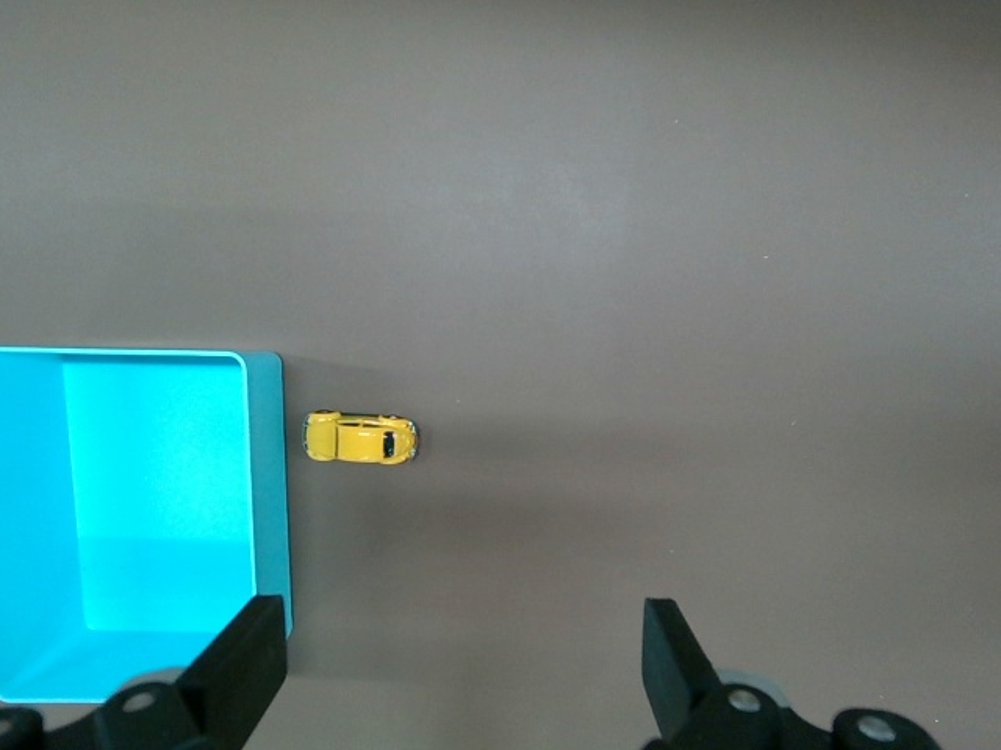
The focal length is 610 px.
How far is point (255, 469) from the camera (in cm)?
51.5
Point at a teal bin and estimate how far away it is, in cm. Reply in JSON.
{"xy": [144, 508], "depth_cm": 62.5}
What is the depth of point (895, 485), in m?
0.61
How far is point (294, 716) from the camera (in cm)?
65.5
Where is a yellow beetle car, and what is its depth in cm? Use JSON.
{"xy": [363, 438], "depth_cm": 57.7}
